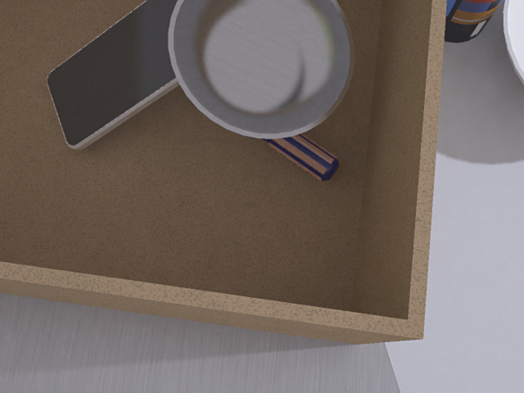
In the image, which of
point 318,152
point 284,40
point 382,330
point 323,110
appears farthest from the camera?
point 318,152

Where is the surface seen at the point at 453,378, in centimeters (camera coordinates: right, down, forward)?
(12.9, 12.3, 39.9)

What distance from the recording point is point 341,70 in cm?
37.2

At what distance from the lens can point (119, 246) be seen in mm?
418

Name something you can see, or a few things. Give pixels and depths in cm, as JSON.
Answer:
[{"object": "bowl", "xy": [262, 62], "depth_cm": 38.2}]

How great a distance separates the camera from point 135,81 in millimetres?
408

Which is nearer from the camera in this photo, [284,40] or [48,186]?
[284,40]

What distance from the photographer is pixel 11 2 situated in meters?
0.468

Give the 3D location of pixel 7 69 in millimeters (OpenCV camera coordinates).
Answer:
(-195, -98, 453)

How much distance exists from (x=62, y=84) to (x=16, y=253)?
0.416 ft

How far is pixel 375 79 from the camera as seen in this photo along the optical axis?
1.461 feet

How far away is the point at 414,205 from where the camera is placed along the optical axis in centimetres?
25.8

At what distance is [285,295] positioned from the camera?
410 millimetres

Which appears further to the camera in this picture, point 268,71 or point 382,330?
point 268,71

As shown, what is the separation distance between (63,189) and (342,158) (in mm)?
205

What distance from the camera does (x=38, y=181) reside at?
1.412 feet

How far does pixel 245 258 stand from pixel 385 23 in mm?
200

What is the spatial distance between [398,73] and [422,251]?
0.451 ft
